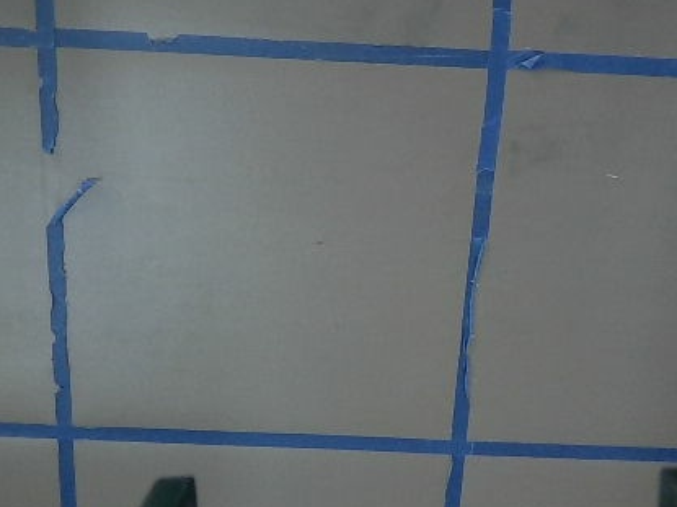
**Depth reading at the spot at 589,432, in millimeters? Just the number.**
472

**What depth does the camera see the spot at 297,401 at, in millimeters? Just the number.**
469

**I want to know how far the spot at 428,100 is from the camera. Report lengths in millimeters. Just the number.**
411

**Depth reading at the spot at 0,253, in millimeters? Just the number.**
442

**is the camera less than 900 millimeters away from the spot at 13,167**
yes

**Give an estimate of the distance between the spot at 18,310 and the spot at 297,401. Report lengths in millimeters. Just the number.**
173

